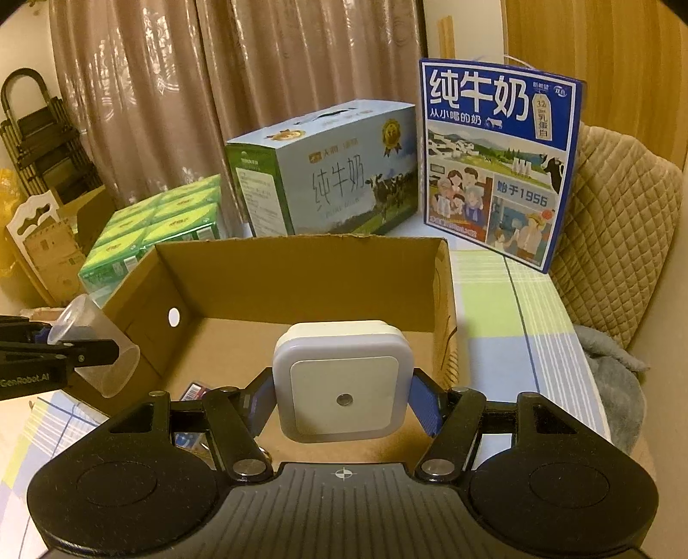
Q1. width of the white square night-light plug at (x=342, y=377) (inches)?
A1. Probably around 2.2 in.

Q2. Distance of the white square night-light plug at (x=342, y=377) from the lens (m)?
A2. Somewhere near 0.124 m.

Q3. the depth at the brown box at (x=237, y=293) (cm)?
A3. That's 37.0 cm.

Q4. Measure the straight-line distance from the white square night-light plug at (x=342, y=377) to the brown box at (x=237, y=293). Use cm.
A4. approx 27.8 cm

